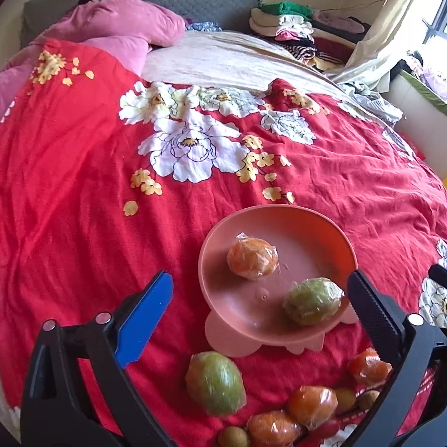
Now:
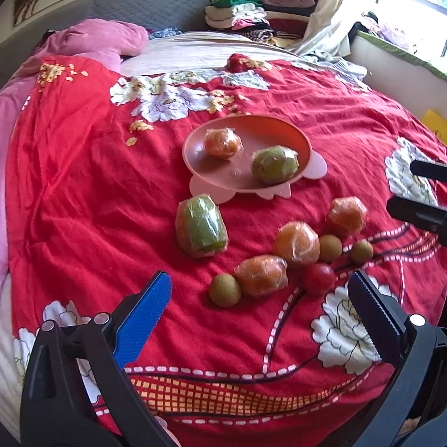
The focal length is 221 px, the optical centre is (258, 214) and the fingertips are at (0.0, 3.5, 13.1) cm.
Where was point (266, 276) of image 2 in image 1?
[278, 444]
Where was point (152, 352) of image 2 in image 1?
out of view
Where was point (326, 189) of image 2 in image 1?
[359, 329]
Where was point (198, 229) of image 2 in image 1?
[216, 405]
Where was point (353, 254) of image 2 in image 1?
[361, 402]
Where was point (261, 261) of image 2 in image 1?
[277, 431]
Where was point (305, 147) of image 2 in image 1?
[351, 271]
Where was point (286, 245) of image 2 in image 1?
[305, 415]
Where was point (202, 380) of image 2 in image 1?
out of view
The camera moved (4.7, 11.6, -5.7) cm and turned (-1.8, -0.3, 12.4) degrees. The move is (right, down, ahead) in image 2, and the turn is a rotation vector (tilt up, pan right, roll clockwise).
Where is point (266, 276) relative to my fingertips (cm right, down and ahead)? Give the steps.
In image 1: (278, 444)
Lens distortion: too large to triangulate
Estimated depth ≈ 15.9 cm
Right of the camera = (x - centre x) * depth / focal length = (266 - 258) * 15.9 / 221 = 0.6 cm
Down from the camera = (y - centre y) * depth / focal length = (276 - 214) * 15.9 / 221 = 4.5 cm
From the fingertips = (right, down, depth) - fingertips = (0.6, 4.5, 15.9) - (0.0, 3.5, 13.1) = (0.6, 1.0, 2.8) cm
Between the fingers? no
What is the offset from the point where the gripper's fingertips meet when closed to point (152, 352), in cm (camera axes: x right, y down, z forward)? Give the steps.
In image 1: out of view, so can't triangulate
Estimated depth ≈ 12.1 cm
Right of the camera ≈ -7.5 cm
Down from the camera ≈ 9.9 cm
From the fingertips = (right, down, depth) - fingertips = (-7.5, 9.9, 12.1) - (0.0, 3.5, 13.1) = (-7.5, 6.4, -1.0) cm
Between the fingers? no
